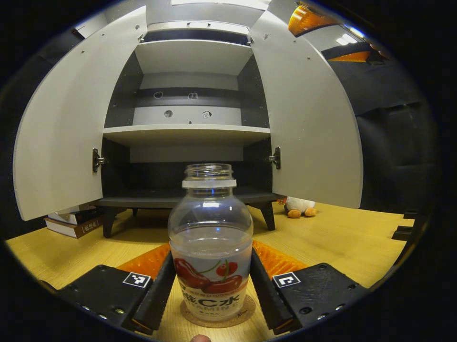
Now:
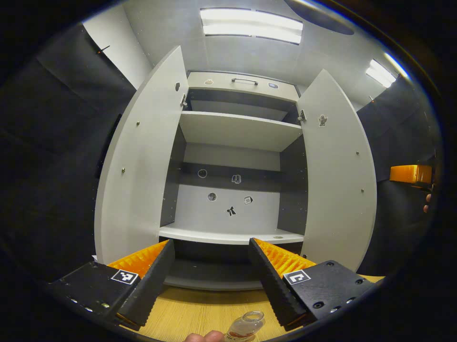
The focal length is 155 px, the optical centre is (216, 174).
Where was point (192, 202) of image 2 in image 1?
[148, 120]
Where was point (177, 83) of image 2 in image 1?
[137, 26]
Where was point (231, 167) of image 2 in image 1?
[187, 88]
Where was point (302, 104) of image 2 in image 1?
[251, 34]
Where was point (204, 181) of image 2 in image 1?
[160, 102]
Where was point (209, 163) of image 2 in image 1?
[165, 87]
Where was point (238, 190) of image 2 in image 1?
[196, 106]
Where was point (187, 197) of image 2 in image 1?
[143, 117]
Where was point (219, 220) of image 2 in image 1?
hidden
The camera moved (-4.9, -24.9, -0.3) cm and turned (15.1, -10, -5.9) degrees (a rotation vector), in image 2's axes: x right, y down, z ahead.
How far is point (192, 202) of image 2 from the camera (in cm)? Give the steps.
In image 1: (148, 120)
Lens distortion: too large to triangulate
Depth by eye ≈ 66.7 cm
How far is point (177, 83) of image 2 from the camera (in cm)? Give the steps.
In image 1: (137, 26)
Lens distortion: too large to triangulate
Depth by eye ≈ 38.3 cm
